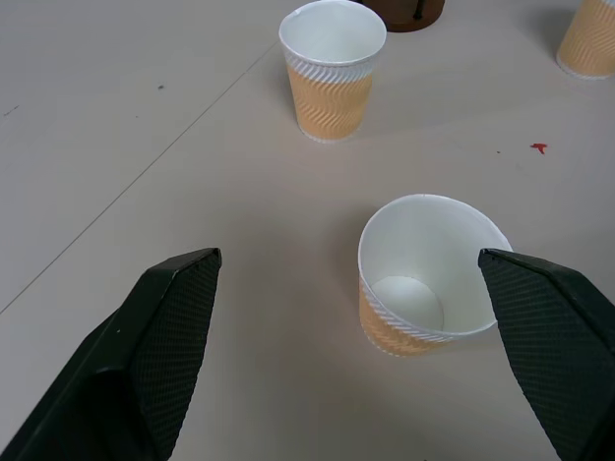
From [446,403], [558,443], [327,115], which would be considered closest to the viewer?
[558,443]

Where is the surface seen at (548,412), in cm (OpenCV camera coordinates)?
(4.7, 3.6, 7.5)

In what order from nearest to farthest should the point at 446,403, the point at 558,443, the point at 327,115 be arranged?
the point at 558,443, the point at 446,403, the point at 327,115

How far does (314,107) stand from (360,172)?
0.208ft

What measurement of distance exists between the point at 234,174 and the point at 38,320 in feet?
0.572

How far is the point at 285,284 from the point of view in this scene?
0.878 ft

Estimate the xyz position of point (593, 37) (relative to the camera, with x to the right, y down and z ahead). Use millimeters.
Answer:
(244, -165, 326)

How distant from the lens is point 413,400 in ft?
0.746

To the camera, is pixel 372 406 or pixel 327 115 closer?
pixel 372 406

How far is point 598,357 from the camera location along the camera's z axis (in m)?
0.062

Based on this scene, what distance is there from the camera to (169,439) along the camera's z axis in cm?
7.2

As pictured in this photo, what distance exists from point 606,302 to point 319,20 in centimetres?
27.9

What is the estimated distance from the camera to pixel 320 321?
0.254 m

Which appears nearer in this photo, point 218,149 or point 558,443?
point 558,443

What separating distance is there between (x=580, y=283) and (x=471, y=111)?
12.01 inches

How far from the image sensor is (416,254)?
0.234 meters

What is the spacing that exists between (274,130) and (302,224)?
99mm

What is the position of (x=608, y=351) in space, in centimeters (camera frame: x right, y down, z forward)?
(4.8, 1.9, 6.0)

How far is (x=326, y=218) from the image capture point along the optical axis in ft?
0.964

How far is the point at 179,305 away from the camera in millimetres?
75

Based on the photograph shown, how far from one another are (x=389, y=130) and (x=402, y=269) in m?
0.138

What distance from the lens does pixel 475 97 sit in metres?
0.347

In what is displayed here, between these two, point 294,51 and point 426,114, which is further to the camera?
point 426,114
